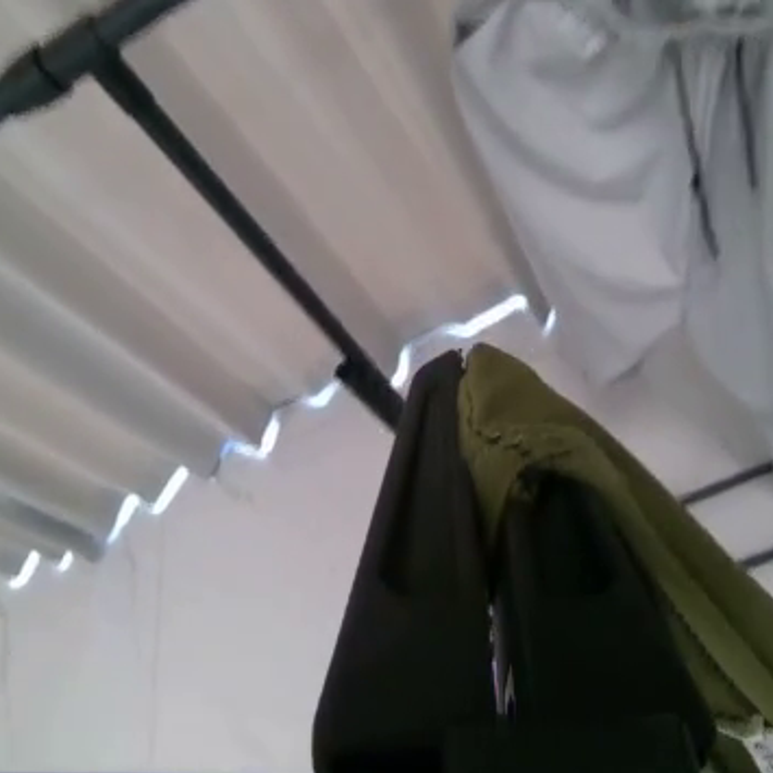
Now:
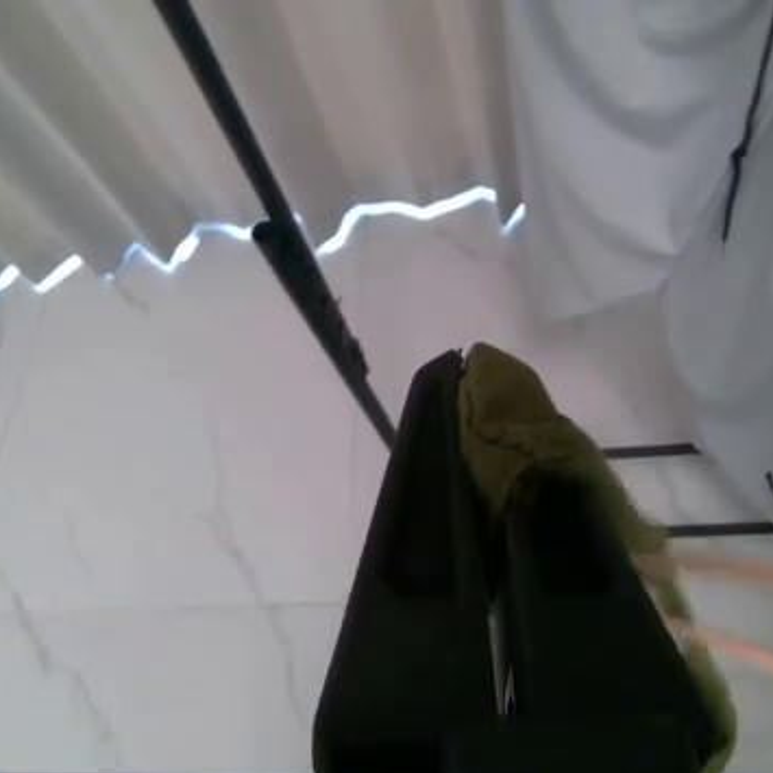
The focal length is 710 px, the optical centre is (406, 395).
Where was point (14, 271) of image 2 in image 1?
[133, 499]
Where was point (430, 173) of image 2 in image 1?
[461, 294]
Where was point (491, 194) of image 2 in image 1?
[521, 301]
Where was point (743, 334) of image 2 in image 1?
out of view
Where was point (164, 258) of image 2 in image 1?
[256, 446]
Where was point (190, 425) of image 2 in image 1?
[318, 589]
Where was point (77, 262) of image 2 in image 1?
[183, 473]
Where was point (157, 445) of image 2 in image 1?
[294, 616]
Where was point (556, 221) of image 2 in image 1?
[577, 290]
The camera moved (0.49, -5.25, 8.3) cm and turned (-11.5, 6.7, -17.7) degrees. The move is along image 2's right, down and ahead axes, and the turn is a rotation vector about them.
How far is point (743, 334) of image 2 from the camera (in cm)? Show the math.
Match in image 1: out of view, so can't triangulate
Depth by eye: about 63.3 cm
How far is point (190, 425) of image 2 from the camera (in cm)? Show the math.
Match in image 1: (318, 589)
Lens distortion: small
Without the rotation = (318, 589) rotated by (11.5, -6.7, 17.7) degrees = (204, 399)
Shift in y = 399 - 425 = -26 px
Pixels from centre = 399 - 395 = 4 px
Depth = (focal length * move down - pixels from centre * move ahead) / shift = (710 * (-5.25) - 4 * 8.3) / (-26) = (-3727.5 - 33.2) / (-26) = -3760.7 / (-26) = 144.6 cm
